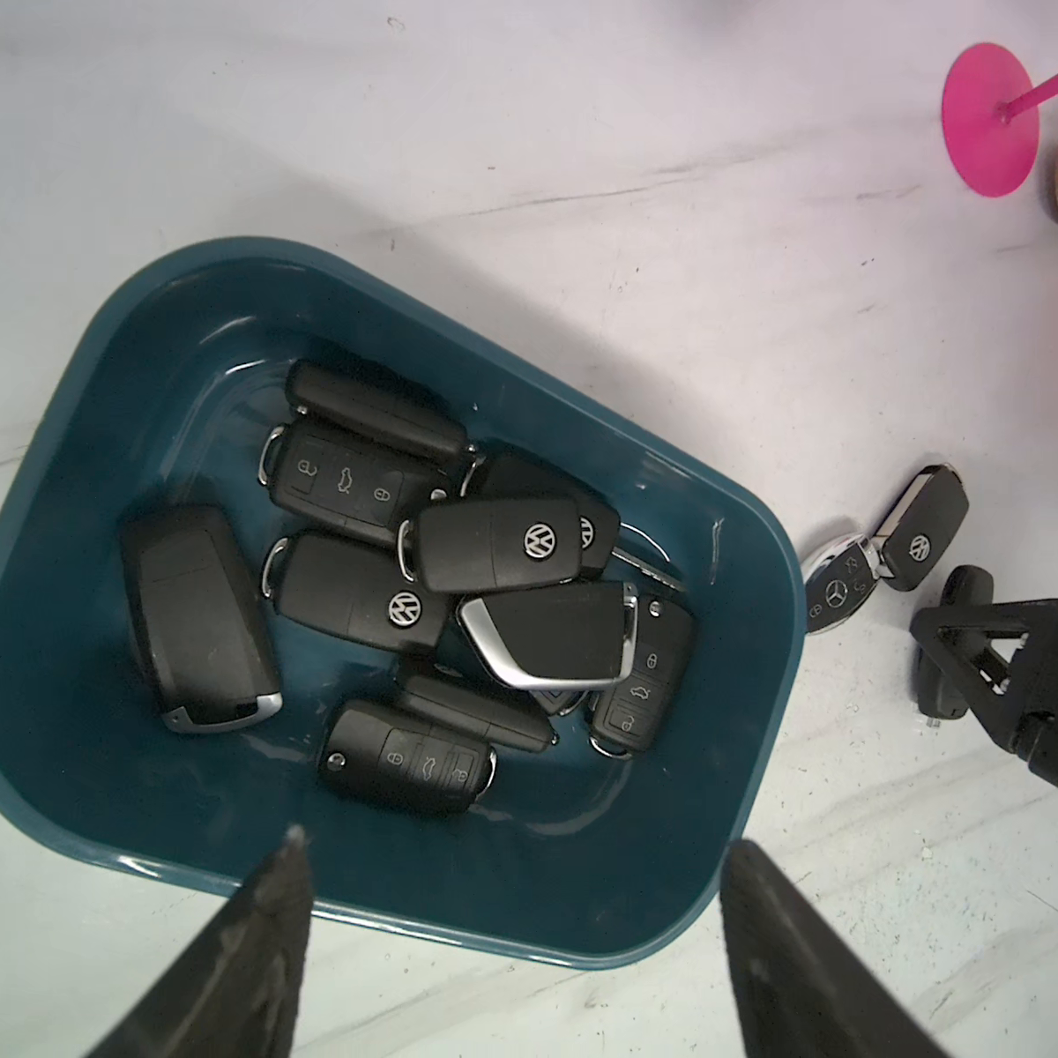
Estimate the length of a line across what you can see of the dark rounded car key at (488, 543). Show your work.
Real span ≈ 3.1 cm
Edges: (485, 498), (492, 590)
Apparent span = √((492 - 485)² + (590 - 498)²) = 92 px
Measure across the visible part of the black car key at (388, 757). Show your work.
Real span ≈ 6.4 cm
Edges: (326, 738), (486, 788)
Apparent span = √((486 - 326)² + (788 - 738)²) = 168 px
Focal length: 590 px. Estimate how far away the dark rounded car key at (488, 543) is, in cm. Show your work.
Depth = focal length × real span / apparent span = 590 × 3.1 / 92 = 19.9 cm
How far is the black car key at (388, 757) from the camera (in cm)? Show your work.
Depth = focal length × real span / apparent span = 590 × 6.4 / 168 = 22.5 cm
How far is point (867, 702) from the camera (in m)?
0.321
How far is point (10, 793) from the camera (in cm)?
14.5
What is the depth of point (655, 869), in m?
0.229
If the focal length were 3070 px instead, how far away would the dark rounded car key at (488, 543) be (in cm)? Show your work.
Depth = focal length × real span / apparent span = 3070 × 3.1 / 92 = 103.4 cm
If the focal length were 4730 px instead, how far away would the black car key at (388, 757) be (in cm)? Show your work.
Depth = focal length × real span / apparent span = 4730 × 6.4 / 168 = 180.2 cm
